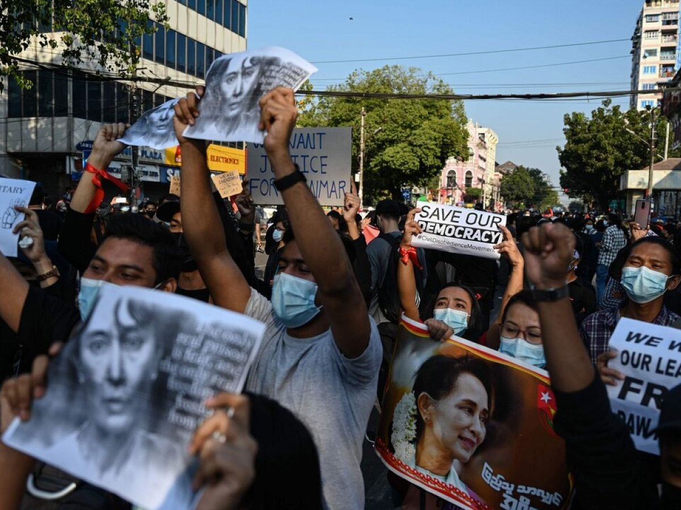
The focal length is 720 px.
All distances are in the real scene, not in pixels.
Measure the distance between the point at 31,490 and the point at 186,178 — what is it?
126 cm

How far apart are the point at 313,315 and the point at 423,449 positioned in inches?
33.9

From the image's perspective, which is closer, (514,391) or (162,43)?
(514,391)

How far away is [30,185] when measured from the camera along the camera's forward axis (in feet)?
11.3

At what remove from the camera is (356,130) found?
49.6m

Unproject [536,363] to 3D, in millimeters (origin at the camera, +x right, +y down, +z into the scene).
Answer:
(858, 477, 3131)

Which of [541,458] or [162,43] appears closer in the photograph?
[541,458]

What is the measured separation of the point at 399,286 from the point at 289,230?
7.94 ft

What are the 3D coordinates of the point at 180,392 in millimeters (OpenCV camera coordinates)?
(-298, 257, 1354)

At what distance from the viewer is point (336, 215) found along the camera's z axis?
27.4 ft

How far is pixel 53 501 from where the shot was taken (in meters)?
1.73

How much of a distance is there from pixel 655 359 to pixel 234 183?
18.8 ft

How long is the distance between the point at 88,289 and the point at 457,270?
16.3 ft

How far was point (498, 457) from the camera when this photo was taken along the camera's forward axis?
2742 millimetres

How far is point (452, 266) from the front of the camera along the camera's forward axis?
272 inches

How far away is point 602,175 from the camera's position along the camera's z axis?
2075 inches

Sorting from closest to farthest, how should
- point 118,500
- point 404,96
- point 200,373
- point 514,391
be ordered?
point 200,373 → point 118,500 → point 514,391 → point 404,96

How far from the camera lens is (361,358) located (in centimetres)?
222

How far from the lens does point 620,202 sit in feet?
224

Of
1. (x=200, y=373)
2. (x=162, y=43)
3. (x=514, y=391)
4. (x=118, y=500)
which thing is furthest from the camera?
(x=162, y=43)

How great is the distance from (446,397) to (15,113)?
32.2 metres

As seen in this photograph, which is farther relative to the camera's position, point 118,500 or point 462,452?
point 462,452

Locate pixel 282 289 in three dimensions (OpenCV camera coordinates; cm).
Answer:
(-20, 12, 247)
